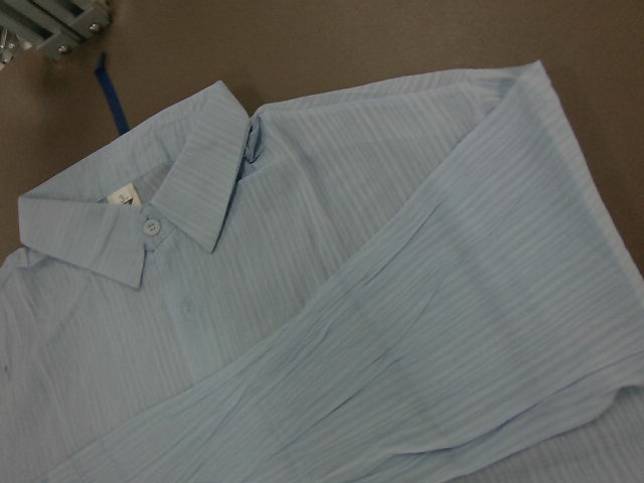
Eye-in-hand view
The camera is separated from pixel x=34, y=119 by 15.6 inches.
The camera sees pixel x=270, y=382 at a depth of 12.4 inches.
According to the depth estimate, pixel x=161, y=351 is 13.4 inches from the camera.
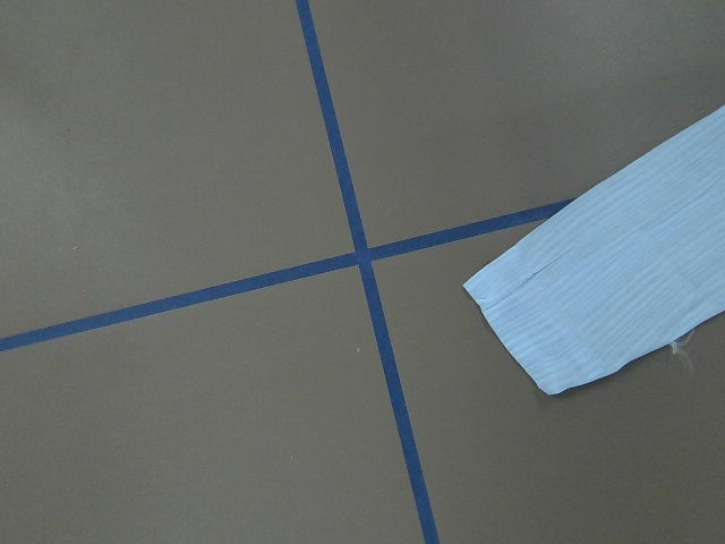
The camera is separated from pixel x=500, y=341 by 15.1 inches.
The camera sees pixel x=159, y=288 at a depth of 15.8 inches.
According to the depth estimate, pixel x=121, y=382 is 15.5 inches from the camera.
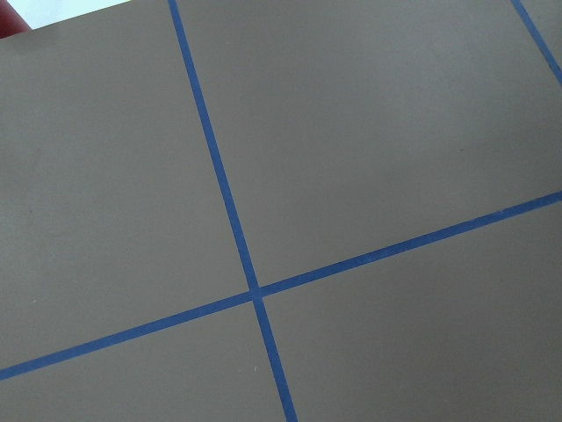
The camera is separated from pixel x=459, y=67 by 18.5 inches.
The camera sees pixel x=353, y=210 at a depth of 16.8 inches.
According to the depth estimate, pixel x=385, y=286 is 15.9 inches from the camera.
